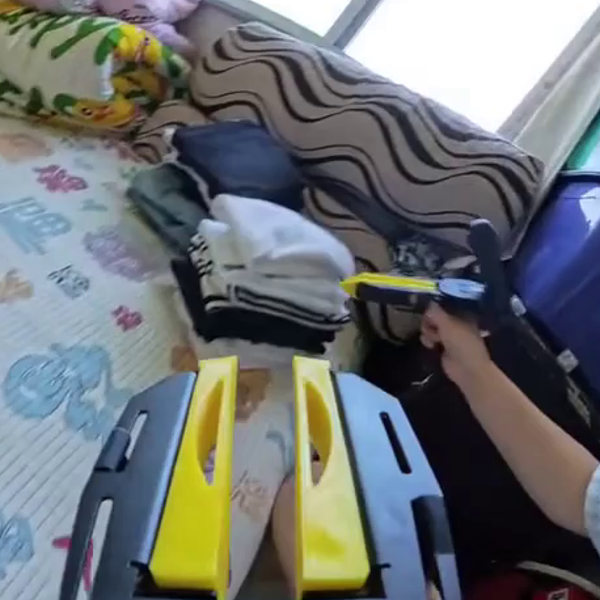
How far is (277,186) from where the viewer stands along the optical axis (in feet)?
2.715

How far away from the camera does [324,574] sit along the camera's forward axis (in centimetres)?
5.5

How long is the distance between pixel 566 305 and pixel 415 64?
1138mm

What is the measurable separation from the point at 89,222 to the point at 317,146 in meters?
0.624

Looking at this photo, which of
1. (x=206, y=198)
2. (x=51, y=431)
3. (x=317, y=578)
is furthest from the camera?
(x=206, y=198)

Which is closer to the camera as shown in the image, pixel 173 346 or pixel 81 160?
pixel 173 346

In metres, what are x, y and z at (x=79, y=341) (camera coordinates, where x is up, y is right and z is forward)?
(-0.052, -0.318, 0.469)

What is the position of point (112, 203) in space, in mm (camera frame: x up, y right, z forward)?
(239, -437, 790)

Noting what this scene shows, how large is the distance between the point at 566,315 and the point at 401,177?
1.746 ft

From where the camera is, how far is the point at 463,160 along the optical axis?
89.2cm

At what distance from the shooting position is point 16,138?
0.761 m

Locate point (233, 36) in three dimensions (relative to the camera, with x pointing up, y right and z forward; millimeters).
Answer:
(869, -193, 1031)

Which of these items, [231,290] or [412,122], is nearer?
[231,290]

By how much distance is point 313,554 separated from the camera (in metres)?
0.059

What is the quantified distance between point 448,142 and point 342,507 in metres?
1.030

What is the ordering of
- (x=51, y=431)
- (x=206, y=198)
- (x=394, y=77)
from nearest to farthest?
(x=51, y=431) < (x=206, y=198) < (x=394, y=77)

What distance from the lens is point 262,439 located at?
54.9cm

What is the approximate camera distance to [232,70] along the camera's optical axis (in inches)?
40.07

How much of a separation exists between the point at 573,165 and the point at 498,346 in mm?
630

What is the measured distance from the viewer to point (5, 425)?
316 millimetres

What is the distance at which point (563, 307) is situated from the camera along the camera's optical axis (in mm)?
643

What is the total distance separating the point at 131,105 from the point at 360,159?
0.757 metres

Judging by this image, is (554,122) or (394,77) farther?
(394,77)
